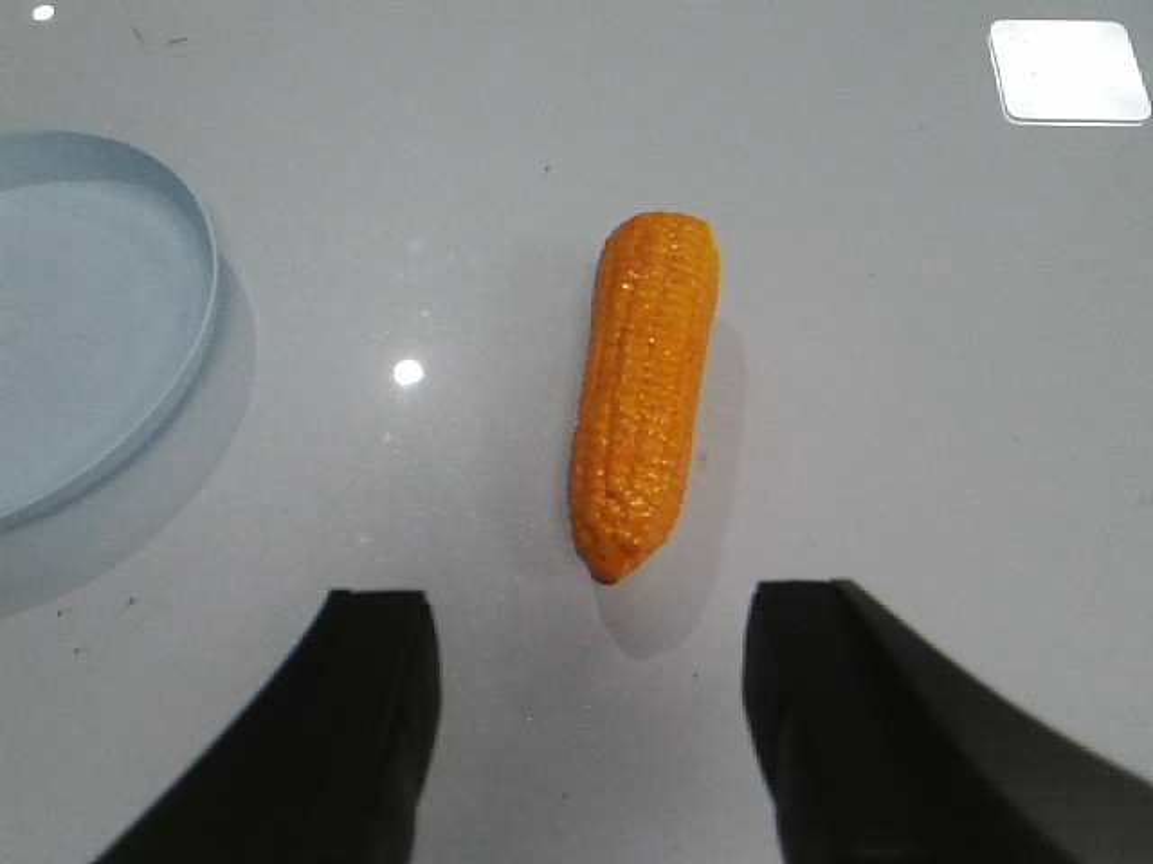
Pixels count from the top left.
Q: Along its longest axis, how long is the corn? No need to be exact.
A: 0.13 m.
Q: Teleop here, how wide is the corn so I can set the jaws? No need to be exact.
A: 0.04 m.
Q: what depth is the corn at
No need to be exact.
A: 0.30 m.
